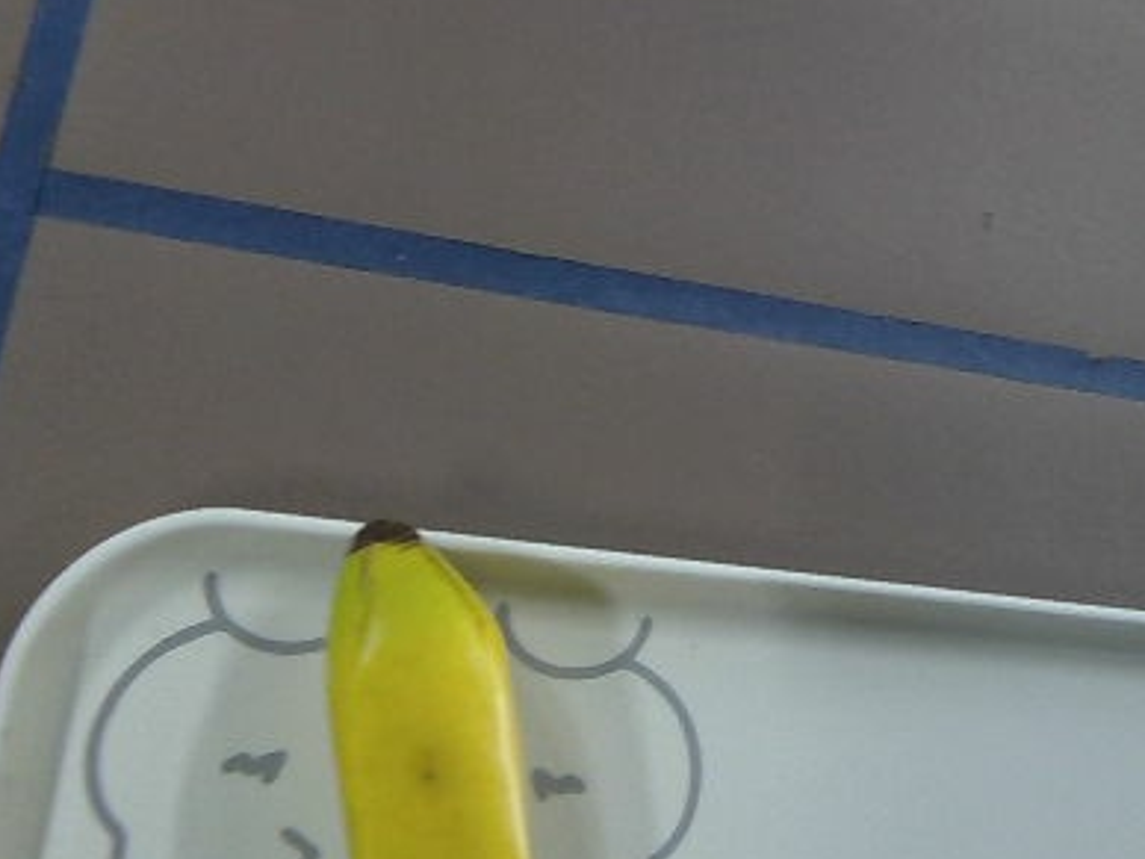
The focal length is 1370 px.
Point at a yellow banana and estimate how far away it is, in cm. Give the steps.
Position in the image: (429, 748)
Edges: (340, 780), (522, 761)
Apparent size = √((522 − 340)² + (780 − 761)²) = 183 px
True size ≈ 3.0 cm
Depth = focal length × true size ÷ apparent size = 1370 × 3.0 ÷ 183 = 22.5 cm
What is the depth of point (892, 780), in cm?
28.8
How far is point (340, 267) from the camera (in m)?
0.280
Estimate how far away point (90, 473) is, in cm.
25.8
